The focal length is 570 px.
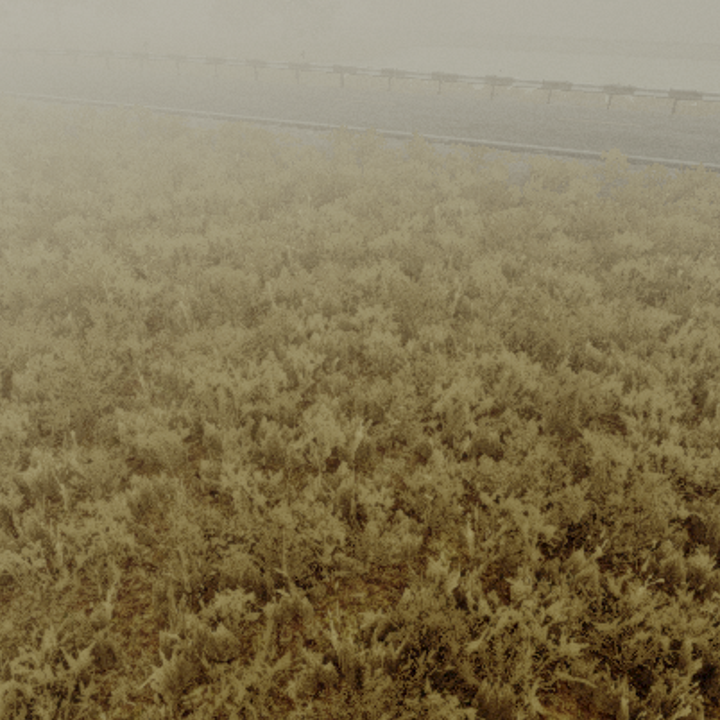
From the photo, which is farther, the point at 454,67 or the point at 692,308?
the point at 454,67

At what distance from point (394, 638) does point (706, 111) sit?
2300 centimetres

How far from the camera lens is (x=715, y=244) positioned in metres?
8.78

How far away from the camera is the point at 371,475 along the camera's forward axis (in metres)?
5.02

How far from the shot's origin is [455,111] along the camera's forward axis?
17.6 metres

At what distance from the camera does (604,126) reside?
1633cm

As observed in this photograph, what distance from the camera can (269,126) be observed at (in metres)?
16.1

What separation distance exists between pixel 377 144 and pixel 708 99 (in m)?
12.6

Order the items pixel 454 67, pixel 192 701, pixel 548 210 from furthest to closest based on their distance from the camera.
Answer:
pixel 454 67, pixel 548 210, pixel 192 701

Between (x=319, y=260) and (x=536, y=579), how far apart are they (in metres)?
5.53

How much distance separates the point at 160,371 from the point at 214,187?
4.92 meters

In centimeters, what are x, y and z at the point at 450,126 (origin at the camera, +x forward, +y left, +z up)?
(1594, -255, 669)

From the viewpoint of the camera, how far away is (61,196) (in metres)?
9.21

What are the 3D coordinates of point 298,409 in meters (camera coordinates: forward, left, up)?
(5.40, 0.59, -0.44)

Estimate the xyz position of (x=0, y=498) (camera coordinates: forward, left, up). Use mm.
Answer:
(4145, 2625, -998)

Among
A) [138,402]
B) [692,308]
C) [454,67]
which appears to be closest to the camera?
[138,402]

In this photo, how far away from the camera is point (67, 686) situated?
131 inches

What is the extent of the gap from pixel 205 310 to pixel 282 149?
7.34 meters

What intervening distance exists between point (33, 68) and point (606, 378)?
91.9 feet

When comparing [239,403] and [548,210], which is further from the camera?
[548,210]

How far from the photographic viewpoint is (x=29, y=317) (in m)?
6.34

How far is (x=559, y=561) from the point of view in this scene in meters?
4.41

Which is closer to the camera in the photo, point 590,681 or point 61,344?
point 590,681
